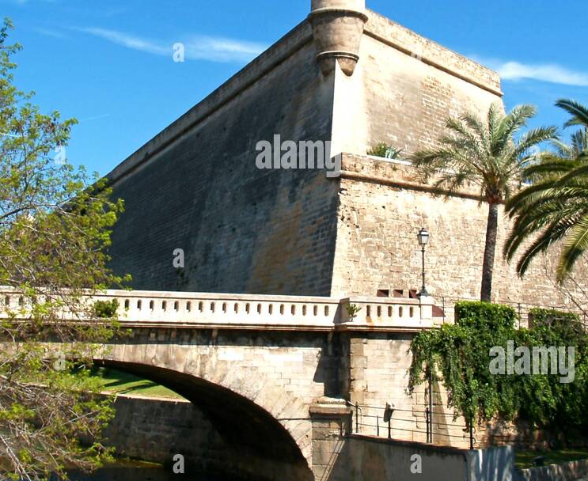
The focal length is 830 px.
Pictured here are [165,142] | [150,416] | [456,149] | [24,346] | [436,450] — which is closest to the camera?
[24,346]

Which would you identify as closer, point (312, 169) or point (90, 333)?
point (90, 333)

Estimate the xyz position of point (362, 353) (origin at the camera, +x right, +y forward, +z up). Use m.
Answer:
(1.69, 20.56, -2.75)

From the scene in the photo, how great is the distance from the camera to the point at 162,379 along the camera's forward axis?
20.7 m

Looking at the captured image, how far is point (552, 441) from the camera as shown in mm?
23160

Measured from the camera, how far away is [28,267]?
1083 centimetres

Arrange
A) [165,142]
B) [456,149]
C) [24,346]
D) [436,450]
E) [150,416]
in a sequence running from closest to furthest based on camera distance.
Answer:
[24,346] < [436,450] < [456,149] < [150,416] < [165,142]

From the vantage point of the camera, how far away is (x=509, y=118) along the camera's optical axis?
2537cm

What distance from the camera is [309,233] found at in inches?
1031

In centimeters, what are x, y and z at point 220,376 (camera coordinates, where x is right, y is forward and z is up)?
(-171, 1958, -316)

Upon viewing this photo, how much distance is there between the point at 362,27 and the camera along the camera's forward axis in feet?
89.1

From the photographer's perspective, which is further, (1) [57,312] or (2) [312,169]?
(2) [312,169]

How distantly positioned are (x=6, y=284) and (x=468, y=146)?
55.4 ft

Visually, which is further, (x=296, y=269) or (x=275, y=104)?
(x=275, y=104)

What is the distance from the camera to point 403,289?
26065 mm

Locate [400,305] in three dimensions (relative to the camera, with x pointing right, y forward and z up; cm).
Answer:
(269, 2121, -165)

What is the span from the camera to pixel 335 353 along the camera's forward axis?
822 inches

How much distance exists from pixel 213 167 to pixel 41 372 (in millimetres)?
25531

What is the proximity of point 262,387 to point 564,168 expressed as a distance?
857cm

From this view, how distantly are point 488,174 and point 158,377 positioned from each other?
11.4 meters

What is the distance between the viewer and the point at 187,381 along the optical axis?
20146 millimetres

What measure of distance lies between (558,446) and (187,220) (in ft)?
62.3

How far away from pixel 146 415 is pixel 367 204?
1122 cm
